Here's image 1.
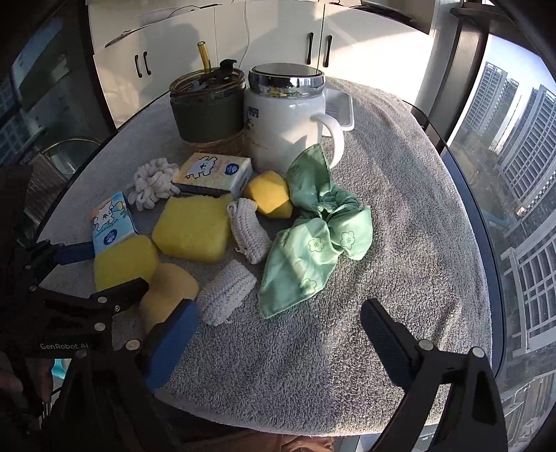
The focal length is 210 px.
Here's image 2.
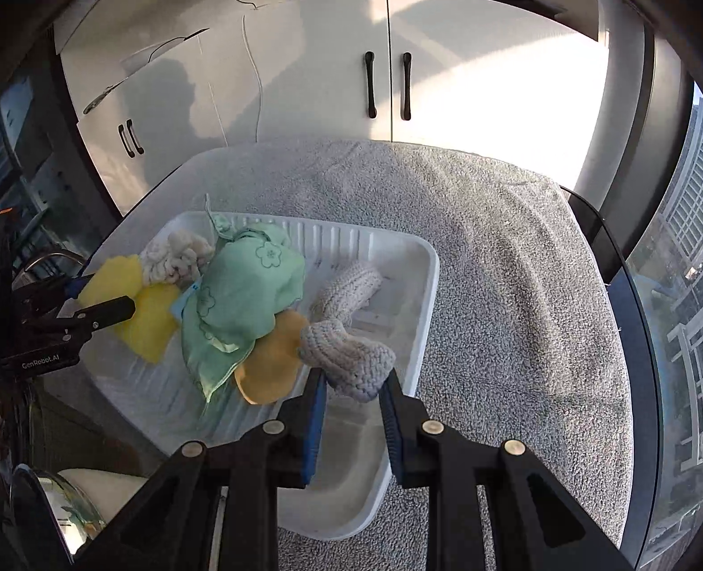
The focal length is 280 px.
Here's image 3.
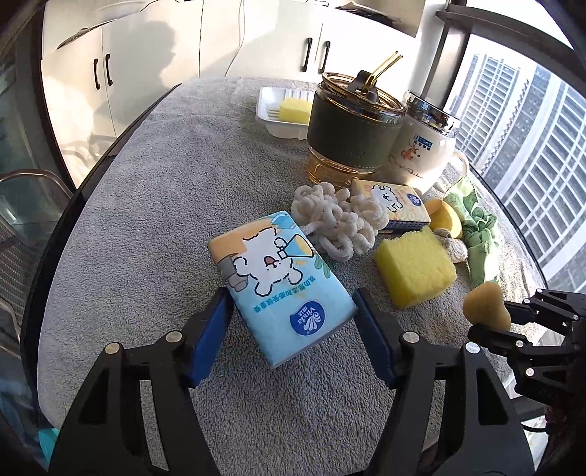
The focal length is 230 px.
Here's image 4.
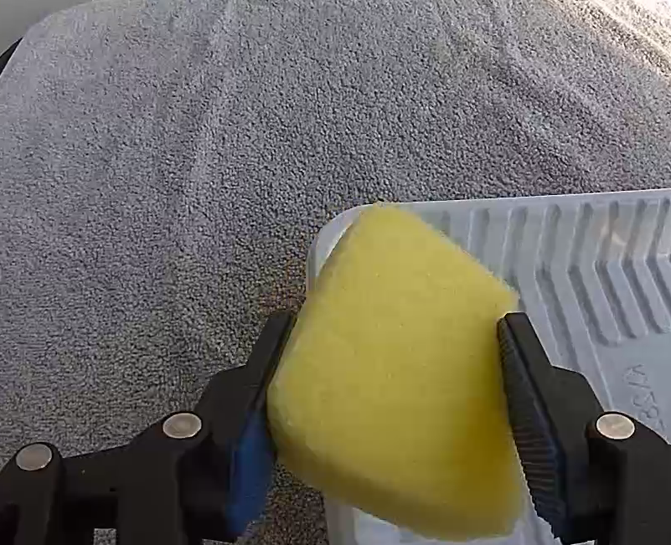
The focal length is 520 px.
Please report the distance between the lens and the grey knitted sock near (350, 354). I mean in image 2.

As far as I can tell, the grey knitted sock near (350, 354) is 11.7 cm from the camera.

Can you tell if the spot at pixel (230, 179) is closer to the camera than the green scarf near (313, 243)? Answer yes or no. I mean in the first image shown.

No

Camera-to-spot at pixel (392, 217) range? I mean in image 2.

The spot at pixel (392, 217) appears at a camera distance of 26.0 cm.

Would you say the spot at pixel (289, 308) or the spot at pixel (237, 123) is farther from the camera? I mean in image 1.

Of the spot at pixel (289, 308) and the spot at pixel (237, 123), the more remote from the camera is the spot at pixel (237, 123).

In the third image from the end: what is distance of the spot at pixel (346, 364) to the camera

The camera is separated from the spot at pixel (346, 364) by 11.5 cm.

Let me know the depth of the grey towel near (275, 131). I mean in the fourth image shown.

The grey towel near (275, 131) has a depth from the camera of 25.6 cm.

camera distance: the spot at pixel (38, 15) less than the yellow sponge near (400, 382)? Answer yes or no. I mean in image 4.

No

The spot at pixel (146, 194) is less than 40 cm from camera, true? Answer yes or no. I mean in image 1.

Yes

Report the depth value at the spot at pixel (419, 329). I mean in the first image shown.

The range from the camera to the spot at pixel (419, 329) is 15.1 cm.

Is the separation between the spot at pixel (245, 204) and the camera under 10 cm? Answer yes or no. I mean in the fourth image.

No

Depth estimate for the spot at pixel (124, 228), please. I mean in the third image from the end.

Measured from the camera, the spot at pixel (124, 228) is 32.4 cm away.

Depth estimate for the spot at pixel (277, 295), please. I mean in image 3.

The spot at pixel (277, 295) has a depth from the camera of 10.2 cm.

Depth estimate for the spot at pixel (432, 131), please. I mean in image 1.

Measured from the camera, the spot at pixel (432, 131) is 44.5 cm away.

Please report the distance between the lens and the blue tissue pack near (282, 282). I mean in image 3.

The z-distance from the camera to the blue tissue pack near (282, 282) is 10.6 cm.

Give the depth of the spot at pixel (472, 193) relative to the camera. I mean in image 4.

The camera sees the spot at pixel (472, 193) at a depth of 23.3 cm.

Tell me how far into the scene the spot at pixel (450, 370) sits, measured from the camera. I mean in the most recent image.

The picture puts the spot at pixel (450, 370) at a depth of 9.9 cm.

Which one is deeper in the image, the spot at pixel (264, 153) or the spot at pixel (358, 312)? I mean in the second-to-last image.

Given the spot at pixel (358, 312) and the spot at pixel (264, 153), the farther one from the lens is the spot at pixel (264, 153).

